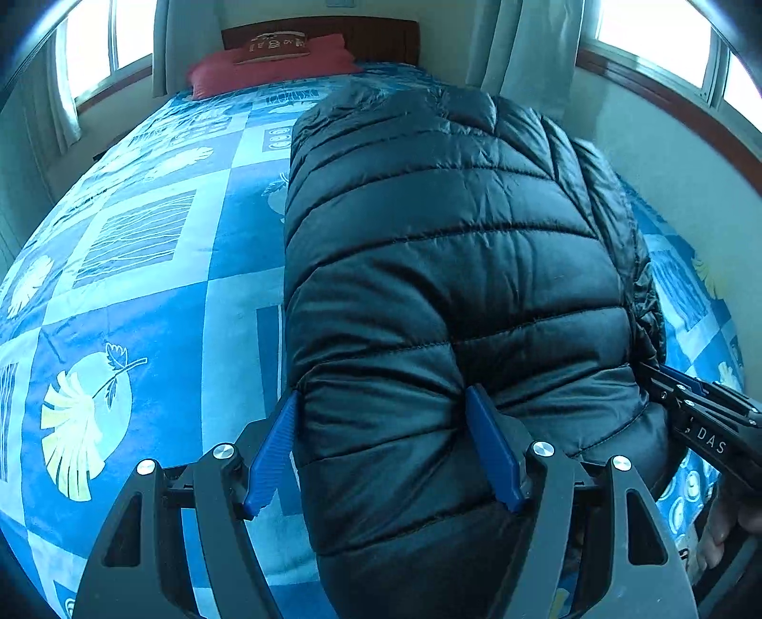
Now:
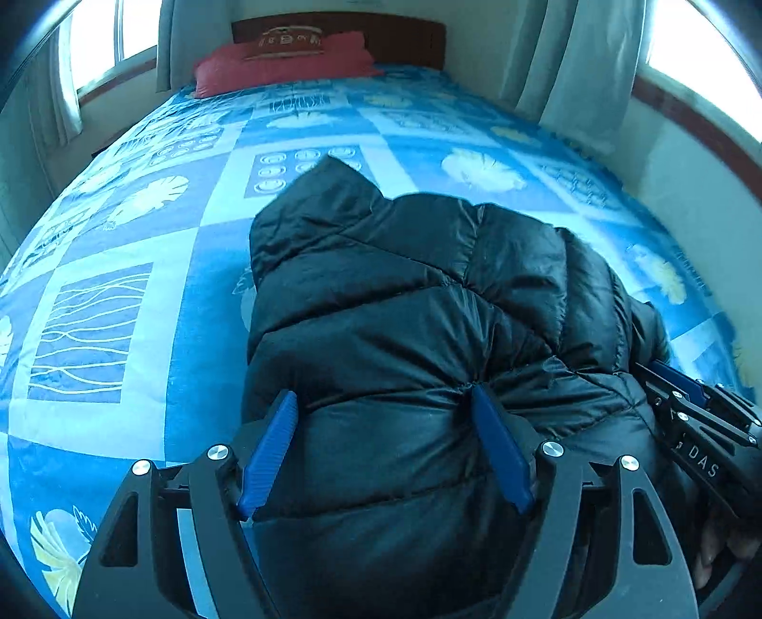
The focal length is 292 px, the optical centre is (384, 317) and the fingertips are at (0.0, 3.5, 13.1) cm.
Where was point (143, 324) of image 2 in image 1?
[192, 219]
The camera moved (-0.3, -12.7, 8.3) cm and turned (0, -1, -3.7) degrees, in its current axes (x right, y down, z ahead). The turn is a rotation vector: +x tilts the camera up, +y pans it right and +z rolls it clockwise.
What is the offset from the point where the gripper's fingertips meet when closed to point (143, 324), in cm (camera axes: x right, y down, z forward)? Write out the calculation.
Match in image 1: (192, 219)
Lens distortion: too large to triangulate
Depth ≈ 17.6 cm
Right of the camera ≈ -19.6 cm
Down from the camera ≈ 0.6 cm
Offset = (right, down, depth) − fingertips = (-19.6, 0.6, 17.6) − (0.0, 3.5, 13.1) = (-19.6, -2.9, 4.5) cm
Between the fingers? no
